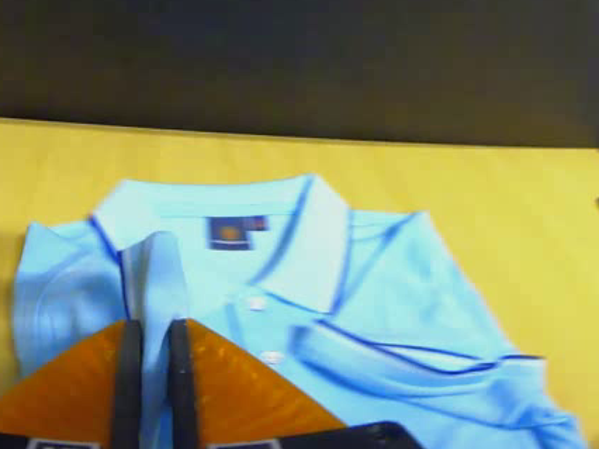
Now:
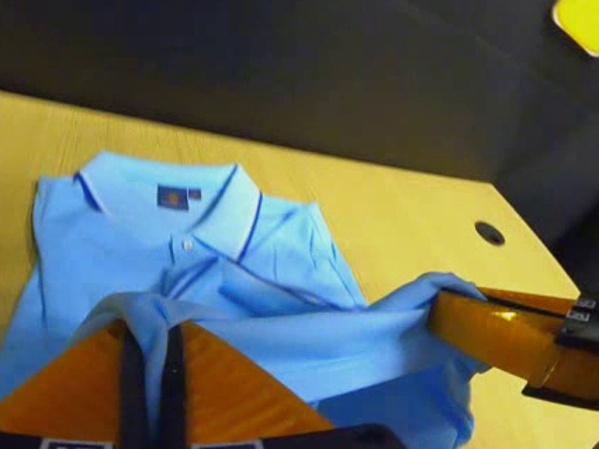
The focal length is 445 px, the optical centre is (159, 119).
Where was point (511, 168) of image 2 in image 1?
out of view
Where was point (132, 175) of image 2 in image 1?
[168, 208]
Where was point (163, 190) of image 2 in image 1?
[214, 224]
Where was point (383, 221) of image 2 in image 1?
[504, 222]
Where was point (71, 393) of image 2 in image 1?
on the gripper
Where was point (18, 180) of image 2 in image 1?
[12, 234]
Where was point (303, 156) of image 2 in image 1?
[393, 150]
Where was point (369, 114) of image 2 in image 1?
[467, 85]
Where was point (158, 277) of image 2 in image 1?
hidden
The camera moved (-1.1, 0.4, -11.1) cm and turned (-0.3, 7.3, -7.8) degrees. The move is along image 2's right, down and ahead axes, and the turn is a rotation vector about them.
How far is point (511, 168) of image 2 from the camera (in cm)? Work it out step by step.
Same point in image 1: out of view, so can't triangulate
Depth by eye ≈ 50.4 cm
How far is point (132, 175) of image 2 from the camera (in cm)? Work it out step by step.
Same point in image 1: (168, 208)
Lens distortion: too large to triangulate
Depth by eye ≈ 39.0 cm
